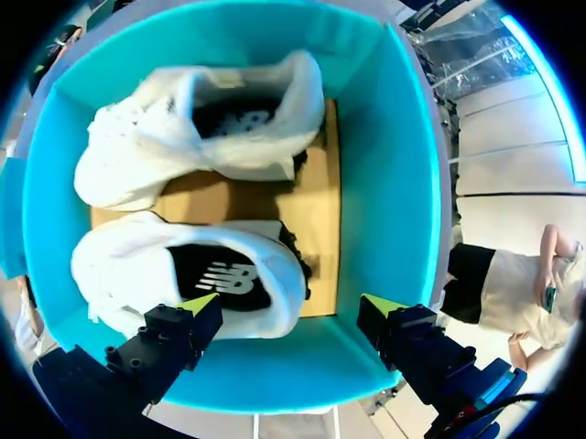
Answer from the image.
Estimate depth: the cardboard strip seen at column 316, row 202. 0.216 meters
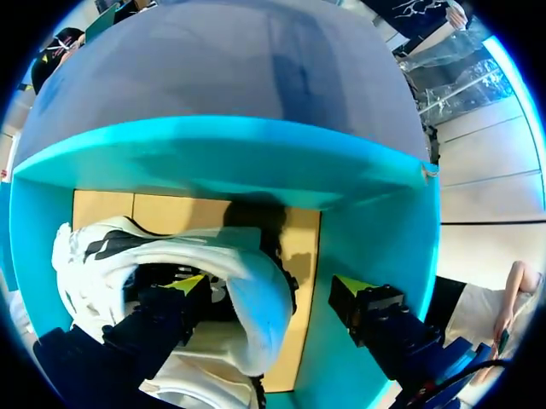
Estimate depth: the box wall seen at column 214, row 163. 0.068 meters
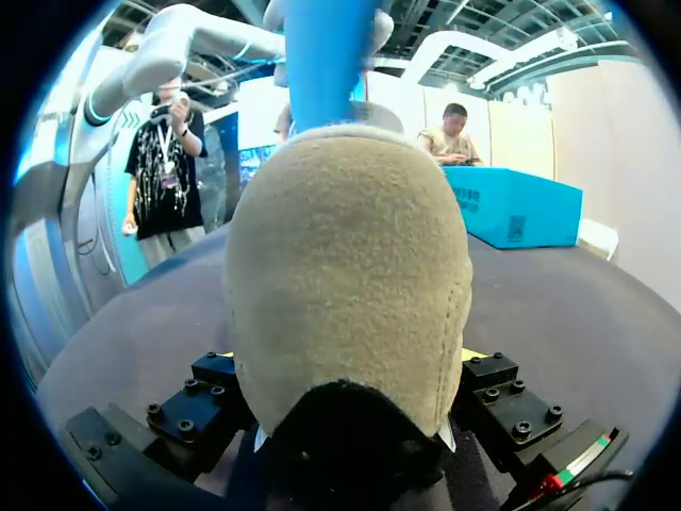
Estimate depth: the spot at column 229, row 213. 2.034 meters
